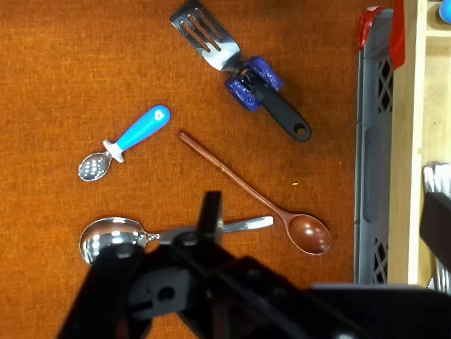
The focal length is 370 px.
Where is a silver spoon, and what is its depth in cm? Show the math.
Pixel: (94, 165)
Edge pixels: (81, 179), (164, 107)
Size in pixels = sqrt((164 - 81)**2 + (179 - 107)**2) = 110 px
Real size ~ 12.8 cm
Depth = focal length * real size / size in pixels = 370 * 12.8 / 110 = 43.1 cm
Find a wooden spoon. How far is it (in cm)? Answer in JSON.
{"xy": [308, 232], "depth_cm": 45.3}
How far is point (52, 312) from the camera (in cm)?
45.1
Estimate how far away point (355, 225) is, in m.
0.473
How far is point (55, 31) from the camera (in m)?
0.431
